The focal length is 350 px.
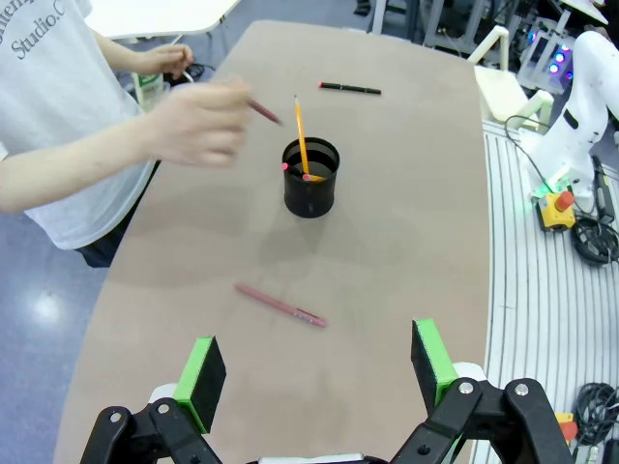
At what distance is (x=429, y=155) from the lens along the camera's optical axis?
628 millimetres

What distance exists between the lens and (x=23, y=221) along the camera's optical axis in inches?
62.91

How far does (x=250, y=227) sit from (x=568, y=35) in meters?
2.948

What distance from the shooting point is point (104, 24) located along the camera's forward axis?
88.7 centimetres

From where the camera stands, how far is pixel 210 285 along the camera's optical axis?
0.506 metres

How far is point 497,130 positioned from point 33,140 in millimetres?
1074

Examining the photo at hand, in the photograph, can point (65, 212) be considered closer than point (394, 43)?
Yes

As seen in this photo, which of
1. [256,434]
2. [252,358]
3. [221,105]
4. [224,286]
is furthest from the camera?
[224,286]

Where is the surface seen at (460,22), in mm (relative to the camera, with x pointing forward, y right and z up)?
(2064, 1092, 1580)

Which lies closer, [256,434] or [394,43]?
[256,434]

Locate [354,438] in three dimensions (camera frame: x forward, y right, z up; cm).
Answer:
(41.5, 5.7, -26.7)

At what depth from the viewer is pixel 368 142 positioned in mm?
635

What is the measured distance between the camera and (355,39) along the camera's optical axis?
79.2 centimetres

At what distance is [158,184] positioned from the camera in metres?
0.583

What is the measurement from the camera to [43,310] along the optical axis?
4.522 feet

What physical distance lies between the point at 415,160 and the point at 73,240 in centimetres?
72.5

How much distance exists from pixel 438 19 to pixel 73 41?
2.368 metres

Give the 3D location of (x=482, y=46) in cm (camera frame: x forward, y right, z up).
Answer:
(106.4, 63.6, 71.5)

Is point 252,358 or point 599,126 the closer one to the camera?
point 252,358

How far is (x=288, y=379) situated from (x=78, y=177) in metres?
0.379

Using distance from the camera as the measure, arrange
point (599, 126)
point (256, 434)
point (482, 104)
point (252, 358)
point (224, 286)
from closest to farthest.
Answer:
point (256, 434)
point (252, 358)
point (224, 286)
point (599, 126)
point (482, 104)

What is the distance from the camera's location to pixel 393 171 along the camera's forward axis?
607mm

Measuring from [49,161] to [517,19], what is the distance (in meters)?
2.682
